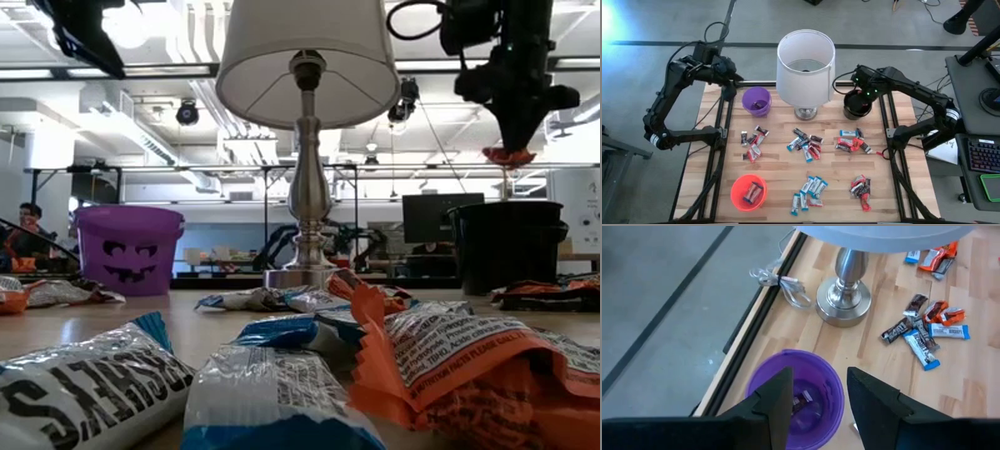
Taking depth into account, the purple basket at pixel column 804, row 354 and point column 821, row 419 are 14.3cm apart.
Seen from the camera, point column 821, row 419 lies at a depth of 38.0cm.
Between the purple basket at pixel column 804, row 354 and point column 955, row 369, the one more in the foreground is the purple basket at pixel column 804, row 354.
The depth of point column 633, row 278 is 165.9cm.
